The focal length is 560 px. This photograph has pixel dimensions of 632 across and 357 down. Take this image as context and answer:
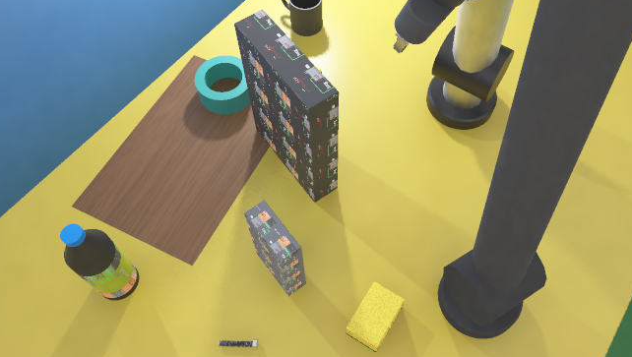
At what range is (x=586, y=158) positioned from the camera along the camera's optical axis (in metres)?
1.085

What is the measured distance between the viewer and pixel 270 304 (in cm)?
96.6

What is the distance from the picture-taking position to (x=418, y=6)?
2.036 feet

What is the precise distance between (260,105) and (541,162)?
56.7 centimetres

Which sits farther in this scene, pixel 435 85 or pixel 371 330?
pixel 435 85

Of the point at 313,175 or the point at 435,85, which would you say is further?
the point at 435,85

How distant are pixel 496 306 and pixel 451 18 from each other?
725mm

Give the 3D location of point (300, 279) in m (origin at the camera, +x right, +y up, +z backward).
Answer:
(-0.025, -0.168, -0.944)

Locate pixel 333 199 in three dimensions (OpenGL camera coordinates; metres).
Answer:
(0.033, -0.039, -1.058)

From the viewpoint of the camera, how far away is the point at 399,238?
101.6cm

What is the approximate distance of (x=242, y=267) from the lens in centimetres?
99.9

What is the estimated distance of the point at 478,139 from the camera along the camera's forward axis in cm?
111.4

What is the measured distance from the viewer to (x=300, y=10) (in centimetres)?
118.9

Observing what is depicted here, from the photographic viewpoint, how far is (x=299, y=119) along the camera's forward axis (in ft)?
2.809

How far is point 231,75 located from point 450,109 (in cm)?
46.0

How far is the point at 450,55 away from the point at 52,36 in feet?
2.837
